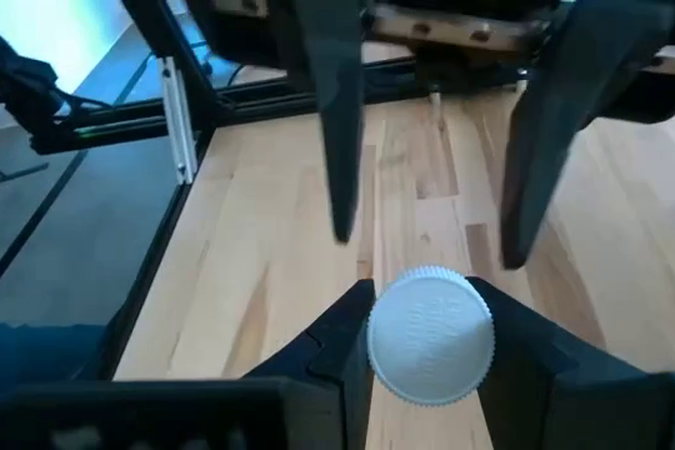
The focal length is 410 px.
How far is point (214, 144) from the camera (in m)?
0.536
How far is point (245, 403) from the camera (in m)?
0.035
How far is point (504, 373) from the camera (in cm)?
7.6
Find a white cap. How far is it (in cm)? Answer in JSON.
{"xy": [429, 336], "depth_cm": 8.0}
